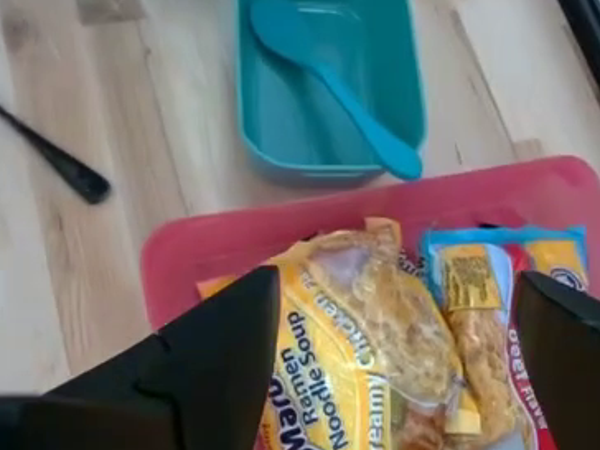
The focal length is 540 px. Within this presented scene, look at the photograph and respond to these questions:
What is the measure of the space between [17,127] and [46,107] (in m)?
0.020

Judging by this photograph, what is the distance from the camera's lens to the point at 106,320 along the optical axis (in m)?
0.302

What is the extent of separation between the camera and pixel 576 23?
40.6cm

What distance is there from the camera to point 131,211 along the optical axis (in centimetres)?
31.8

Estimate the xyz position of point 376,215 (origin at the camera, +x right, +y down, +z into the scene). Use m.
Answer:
(0.044, -0.006, 0.299)

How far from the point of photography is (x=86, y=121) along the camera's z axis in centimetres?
32.8

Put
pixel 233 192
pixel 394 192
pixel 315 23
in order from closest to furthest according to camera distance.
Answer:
pixel 394 192 → pixel 233 192 → pixel 315 23

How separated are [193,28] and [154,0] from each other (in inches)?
1.25

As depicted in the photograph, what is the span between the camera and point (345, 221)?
298 mm

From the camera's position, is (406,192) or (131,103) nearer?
(406,192)

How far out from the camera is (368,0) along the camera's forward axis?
353mm

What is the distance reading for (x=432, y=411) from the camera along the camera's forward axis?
25.9cm

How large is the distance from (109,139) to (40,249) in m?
0.074

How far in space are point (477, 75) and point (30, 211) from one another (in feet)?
1.009

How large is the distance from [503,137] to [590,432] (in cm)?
32.9

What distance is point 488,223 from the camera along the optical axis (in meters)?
0.322

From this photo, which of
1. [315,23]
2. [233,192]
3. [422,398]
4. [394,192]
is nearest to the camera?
[422,398]

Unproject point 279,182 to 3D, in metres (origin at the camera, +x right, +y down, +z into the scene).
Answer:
(-0.011, -0.026, 0.319)

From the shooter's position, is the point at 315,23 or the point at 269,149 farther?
the point at 315,23

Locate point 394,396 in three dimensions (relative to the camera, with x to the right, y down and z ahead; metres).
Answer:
(0.048, 0.085, 0.267)

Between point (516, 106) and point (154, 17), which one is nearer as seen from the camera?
point (154, 17)

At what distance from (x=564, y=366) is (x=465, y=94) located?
1.074 feet

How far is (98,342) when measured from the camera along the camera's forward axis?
0.299 metres
